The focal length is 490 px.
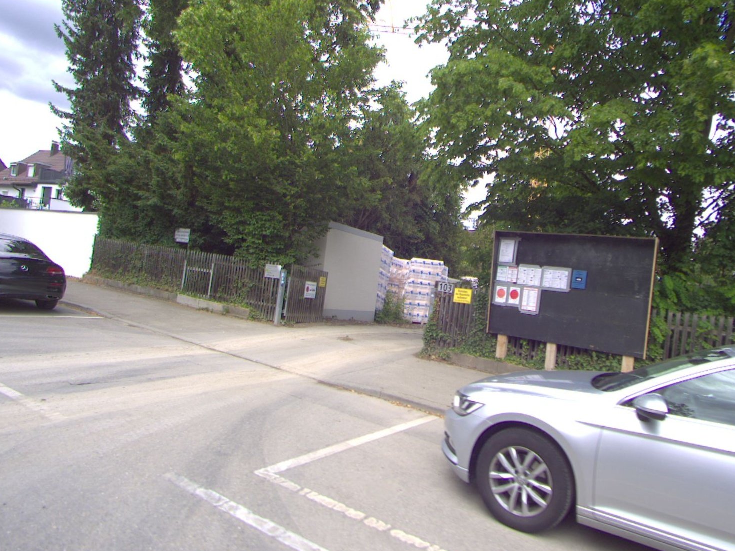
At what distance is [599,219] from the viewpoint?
789cm

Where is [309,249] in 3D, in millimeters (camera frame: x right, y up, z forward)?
(-1650, 700, 14557)

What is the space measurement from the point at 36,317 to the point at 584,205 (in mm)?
10320

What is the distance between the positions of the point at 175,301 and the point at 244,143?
5288 mm

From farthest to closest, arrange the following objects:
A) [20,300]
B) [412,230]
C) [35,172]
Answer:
[35,172] > [412,230] > [20,300]

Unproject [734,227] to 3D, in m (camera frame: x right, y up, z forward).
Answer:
(5.41, 0.69, 6.83)

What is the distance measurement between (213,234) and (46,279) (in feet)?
17.3

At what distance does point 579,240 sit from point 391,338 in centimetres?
540

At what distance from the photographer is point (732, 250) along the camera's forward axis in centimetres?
710

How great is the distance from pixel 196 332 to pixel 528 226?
6.78 meters

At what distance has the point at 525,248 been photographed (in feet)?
26.7

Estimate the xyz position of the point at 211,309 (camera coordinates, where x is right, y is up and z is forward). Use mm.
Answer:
(-3956, -834, 13021)

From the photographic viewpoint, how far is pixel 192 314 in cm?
1232

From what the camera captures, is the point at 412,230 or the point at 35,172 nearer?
the point at 412,230

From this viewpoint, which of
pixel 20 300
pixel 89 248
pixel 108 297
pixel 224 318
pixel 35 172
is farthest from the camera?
pixel 35 172

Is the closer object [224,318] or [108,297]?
[224,318]

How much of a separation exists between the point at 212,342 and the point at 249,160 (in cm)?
443

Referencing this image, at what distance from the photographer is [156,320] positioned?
1094 cm

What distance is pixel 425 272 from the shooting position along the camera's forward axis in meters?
20.0

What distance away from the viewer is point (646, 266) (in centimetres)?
697

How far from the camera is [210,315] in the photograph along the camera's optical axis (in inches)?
490

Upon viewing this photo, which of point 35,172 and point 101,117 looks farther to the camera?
point 35,172

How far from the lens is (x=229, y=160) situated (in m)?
12.1
